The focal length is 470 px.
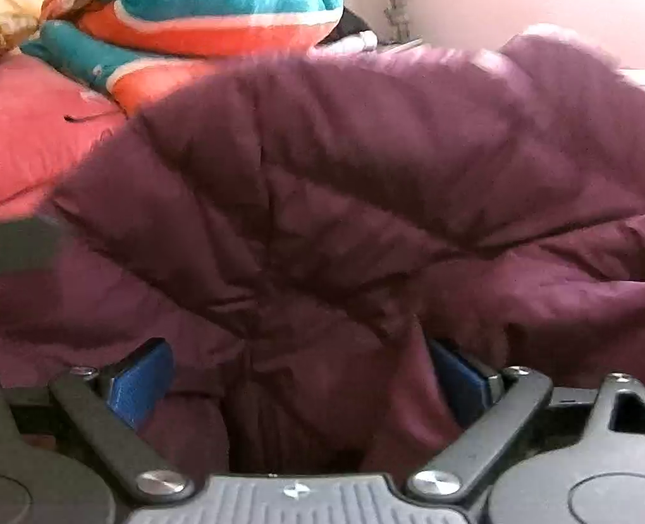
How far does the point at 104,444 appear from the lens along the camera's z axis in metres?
0.07

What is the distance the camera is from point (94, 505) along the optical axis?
0.172ft

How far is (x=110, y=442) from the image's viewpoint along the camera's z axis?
0.221ft

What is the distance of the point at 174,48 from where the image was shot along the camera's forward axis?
24.04 inches

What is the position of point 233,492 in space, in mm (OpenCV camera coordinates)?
(-13, 32, 59)

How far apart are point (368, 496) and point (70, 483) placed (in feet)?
0.14

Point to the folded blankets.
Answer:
(200, 4)

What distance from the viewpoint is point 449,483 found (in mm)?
61

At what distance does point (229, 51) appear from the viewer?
0.70 m

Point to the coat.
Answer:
(390, 187)

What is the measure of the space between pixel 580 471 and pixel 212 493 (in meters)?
0.05

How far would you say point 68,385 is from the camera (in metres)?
0.08

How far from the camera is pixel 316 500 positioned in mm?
57

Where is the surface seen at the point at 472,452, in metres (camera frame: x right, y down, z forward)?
(0.024, 0.030, 0.067)
